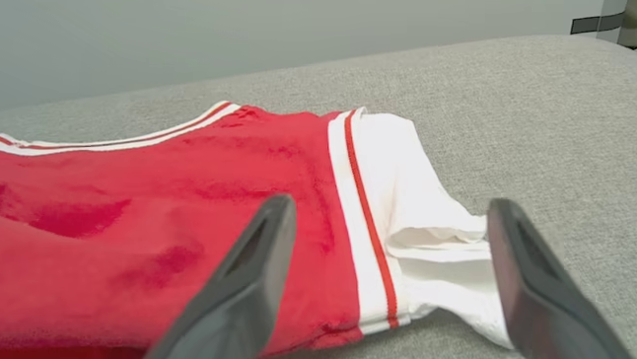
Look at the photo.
[request] How far back is the surface at (76, 77) relative to the surface at (356, 217), as seen by the camera? No need to be exact.
[reply] By about 366 millimetres.
[request] Which has the larger distance to the camera, the surface at (208, 356) or the surface at (573, 72)?
[reply] The surface at (573, 72) sits farther back.
[request] Let me know the depth of the surface at (38, 48). No need to be exact.
[reply] The surface at (38, 48) sits about 563 millimetres away.
[request] Estimate the camera's range to the surface at (443, 226). No need to be exact.
[reply] 193 millimetres.
[request] How far does the surface at (405, 162) lie from the point of view of this shot? No need to be exact.
[reply] 233 millimetres from the camera.
[request] Please give distance of the surface at (405, 162) from the surface at (76, 77). No need to be exact.
[reply] 489 millimetres
[request] Please give distance of the surface at (38, 48) from the surface at (356, 217). No need to be exact.
[reply] Close to 500 millimetres.
[request] How far is the surface at (443, 226) away from the surface at (573, 72)? No need to be exact.
[reply] Best guess: 227 millimetres.
